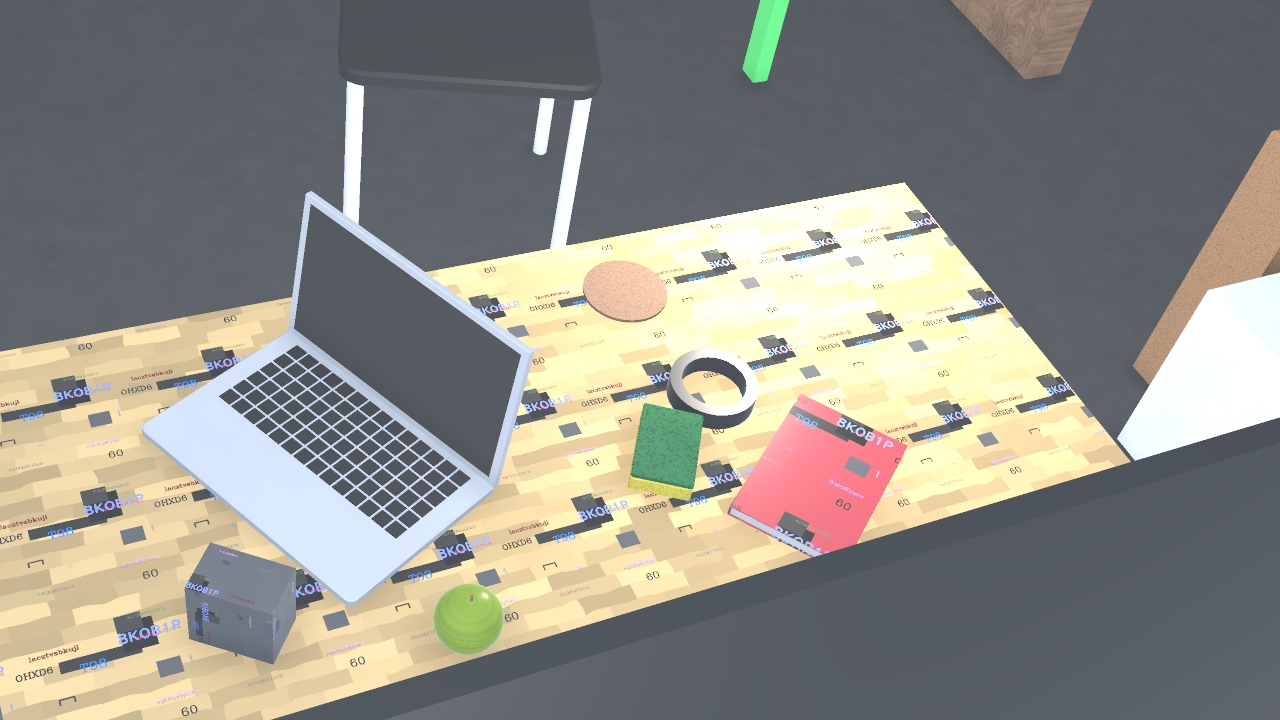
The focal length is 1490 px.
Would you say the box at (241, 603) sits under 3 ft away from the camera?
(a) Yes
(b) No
b
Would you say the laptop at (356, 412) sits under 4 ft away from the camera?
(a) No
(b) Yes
a
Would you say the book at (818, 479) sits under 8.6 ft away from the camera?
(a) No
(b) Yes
b
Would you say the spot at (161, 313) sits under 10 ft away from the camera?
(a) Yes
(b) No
a
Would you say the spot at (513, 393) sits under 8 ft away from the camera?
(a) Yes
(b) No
a
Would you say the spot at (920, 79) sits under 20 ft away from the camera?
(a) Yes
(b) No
a
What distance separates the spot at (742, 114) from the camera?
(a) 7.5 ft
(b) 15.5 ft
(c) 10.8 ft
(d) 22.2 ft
c
